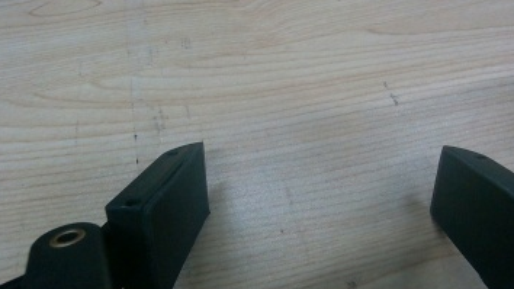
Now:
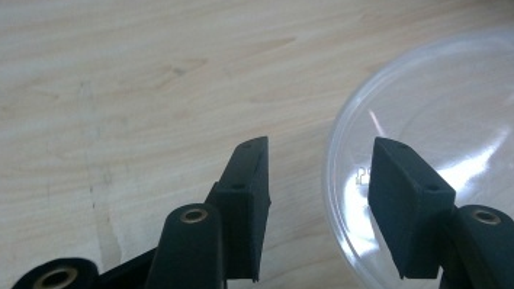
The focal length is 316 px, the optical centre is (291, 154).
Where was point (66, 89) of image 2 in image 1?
out of view
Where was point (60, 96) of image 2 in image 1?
[102, 2]
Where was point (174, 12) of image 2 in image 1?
out of view
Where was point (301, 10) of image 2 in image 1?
out of view
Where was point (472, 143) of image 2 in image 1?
out of view
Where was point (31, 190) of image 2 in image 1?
[54, 128]
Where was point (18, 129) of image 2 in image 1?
[45, 42]
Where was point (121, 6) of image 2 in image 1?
out of view
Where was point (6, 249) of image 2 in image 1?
[14, 209]
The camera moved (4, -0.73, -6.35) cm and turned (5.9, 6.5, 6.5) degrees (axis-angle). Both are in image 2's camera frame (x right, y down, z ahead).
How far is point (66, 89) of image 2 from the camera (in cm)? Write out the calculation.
In image 1: out of view, so can't triangulate
Depth: about 21.1 cm
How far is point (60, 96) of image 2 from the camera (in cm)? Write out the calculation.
In image 1: (102, 2)
Lens distortion: small
Without the rotation = (102, 2) rotated by (-5.9, -6.5, -6.5) degrees = (44, 55)
Parallax in y = 55 - 96 = -41 px
Pixels from centre = 55 - 154 = -99 px
Depth = (focal length * move down - pixels from centre * move ahead) / parallax = (316 * (-0.73) - (-99) * (-6.35)) / (-41) = (-230.68 - 628.65) / (-41) = -859.33 / (-41) = 21.0 cm
